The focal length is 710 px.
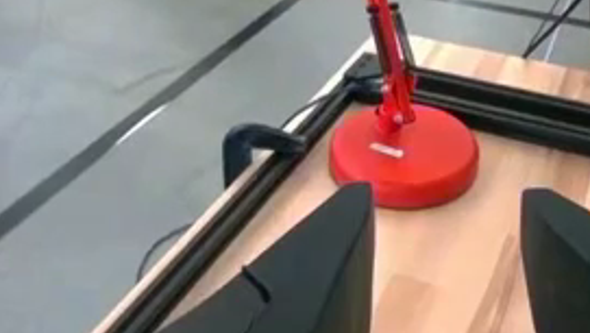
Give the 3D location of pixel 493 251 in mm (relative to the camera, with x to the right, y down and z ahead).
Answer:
(170, 72, 596)

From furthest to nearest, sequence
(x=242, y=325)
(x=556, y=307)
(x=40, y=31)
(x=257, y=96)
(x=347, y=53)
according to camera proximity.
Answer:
(x=40, y=31) > (x=347, y=53) > (x=257, y=96) > (x=556, y=307) > (x=242, y=325)

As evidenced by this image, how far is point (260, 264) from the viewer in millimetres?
80

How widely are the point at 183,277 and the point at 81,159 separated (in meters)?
1.68

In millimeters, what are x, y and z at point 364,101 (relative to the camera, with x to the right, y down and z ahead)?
(80, -74, 783)

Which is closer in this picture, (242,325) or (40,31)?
(242,325)

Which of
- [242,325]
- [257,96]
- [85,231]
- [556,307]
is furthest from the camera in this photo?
[257,96]

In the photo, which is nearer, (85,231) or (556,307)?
(556,307)

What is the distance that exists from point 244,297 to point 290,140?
0.62m

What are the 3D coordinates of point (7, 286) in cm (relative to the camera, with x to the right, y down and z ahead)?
(-66.4, 27.4, 178.7)

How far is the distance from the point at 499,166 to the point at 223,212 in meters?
0.27

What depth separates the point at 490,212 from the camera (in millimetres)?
636

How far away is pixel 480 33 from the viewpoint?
2694mm

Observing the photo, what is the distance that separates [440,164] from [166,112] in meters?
1.79

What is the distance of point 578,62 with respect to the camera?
7.849 ft

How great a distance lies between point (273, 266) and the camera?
79 mm

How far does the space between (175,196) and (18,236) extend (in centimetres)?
39.6

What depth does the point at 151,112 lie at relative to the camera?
2.35 meters

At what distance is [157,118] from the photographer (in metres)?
2.33

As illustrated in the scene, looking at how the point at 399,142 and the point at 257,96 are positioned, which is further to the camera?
the point at 257,96

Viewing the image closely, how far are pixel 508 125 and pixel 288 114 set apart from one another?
5.278ft

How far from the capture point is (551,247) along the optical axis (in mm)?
90

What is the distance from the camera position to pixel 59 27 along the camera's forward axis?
9.453ft
